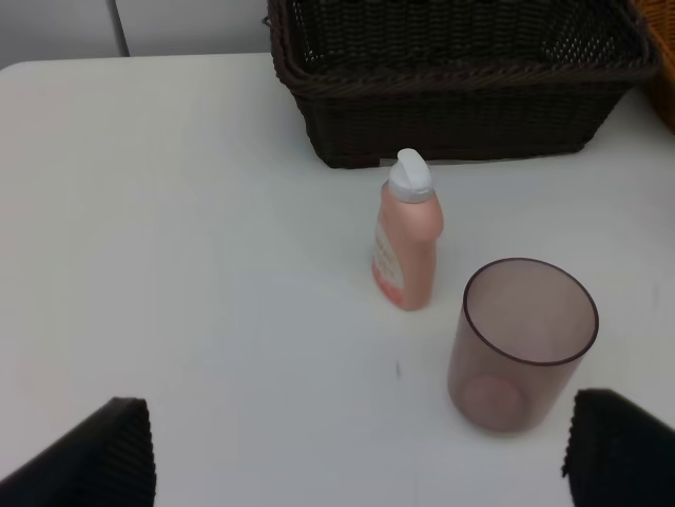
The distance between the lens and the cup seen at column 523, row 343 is 0.404 m.
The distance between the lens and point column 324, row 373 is 0.430 m.
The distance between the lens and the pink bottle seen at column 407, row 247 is 0.417 m.
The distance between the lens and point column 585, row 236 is 0.511 m.
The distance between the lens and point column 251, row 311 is 0.463 m.
